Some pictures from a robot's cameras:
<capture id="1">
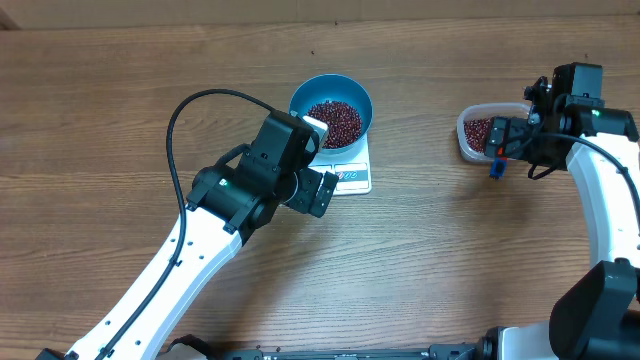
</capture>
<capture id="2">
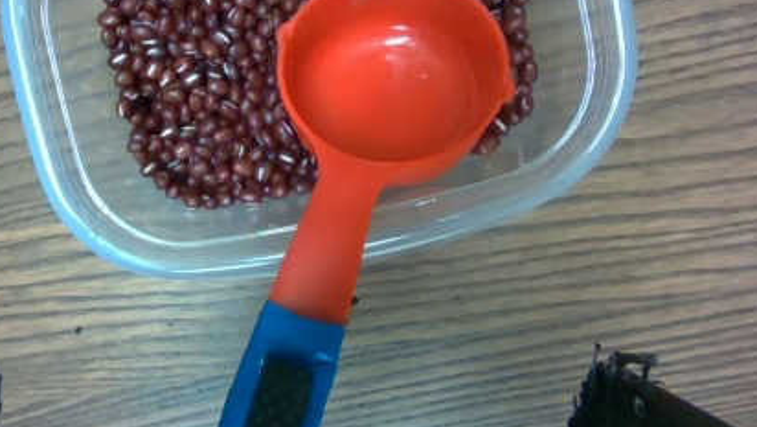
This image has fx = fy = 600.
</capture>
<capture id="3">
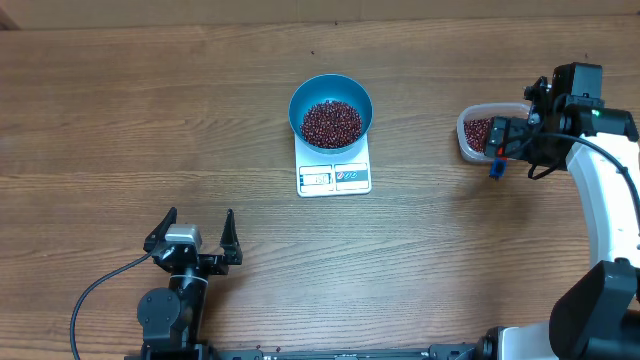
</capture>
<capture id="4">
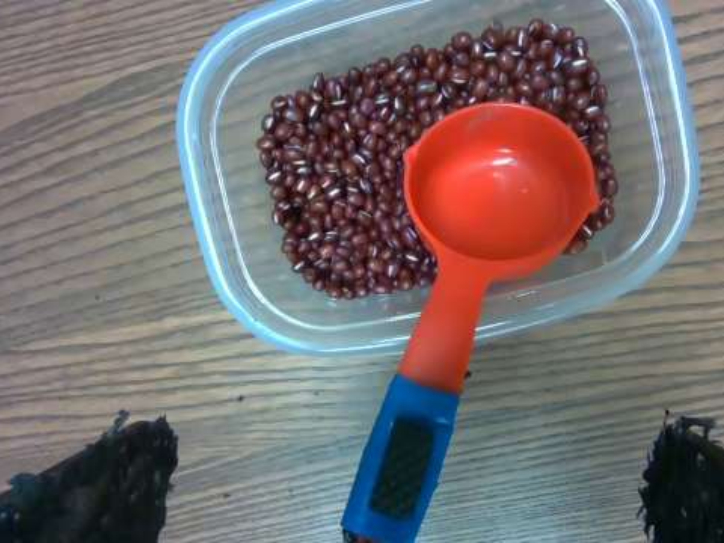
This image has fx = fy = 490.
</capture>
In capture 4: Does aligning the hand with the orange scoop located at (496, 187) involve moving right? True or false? True
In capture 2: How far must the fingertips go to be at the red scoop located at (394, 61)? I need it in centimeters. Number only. 11.8
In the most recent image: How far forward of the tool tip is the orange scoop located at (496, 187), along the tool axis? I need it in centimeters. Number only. 11.0
